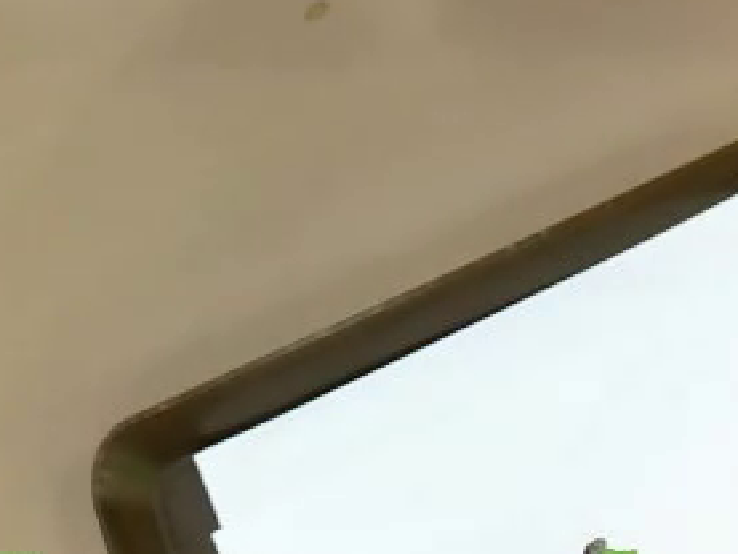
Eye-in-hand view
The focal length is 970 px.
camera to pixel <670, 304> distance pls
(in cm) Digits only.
43.1
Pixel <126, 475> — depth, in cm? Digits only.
42.0
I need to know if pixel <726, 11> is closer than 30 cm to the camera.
No
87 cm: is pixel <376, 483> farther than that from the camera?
No
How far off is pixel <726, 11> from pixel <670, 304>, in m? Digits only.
0.182
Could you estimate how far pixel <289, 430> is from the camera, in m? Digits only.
0.434
